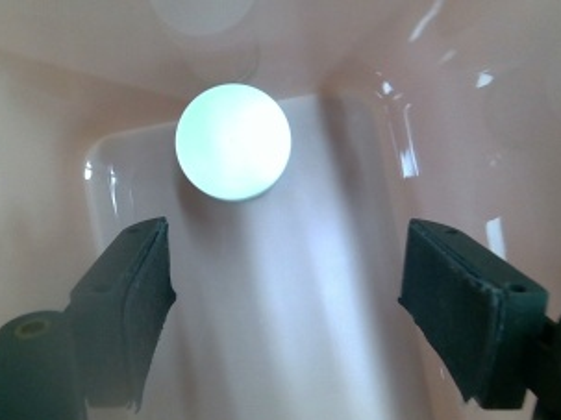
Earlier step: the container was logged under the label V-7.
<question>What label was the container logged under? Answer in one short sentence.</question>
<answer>The container was logged under the label V-7.</answer>
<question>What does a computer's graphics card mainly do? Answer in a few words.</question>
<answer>Renders images for display</answer>
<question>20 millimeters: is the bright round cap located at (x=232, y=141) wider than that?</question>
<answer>yes</answer>
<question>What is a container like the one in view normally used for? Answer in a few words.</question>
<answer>Holding or storing things</answer>
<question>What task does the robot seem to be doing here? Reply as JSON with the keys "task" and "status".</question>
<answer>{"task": "reaching into a container toward a round object", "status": "gripper open, nothing held"}</answer>
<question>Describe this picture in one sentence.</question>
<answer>An open gripper with two dark fingers points down into a glossy, pinkish-beige container with a pale round object near one end.</answer>
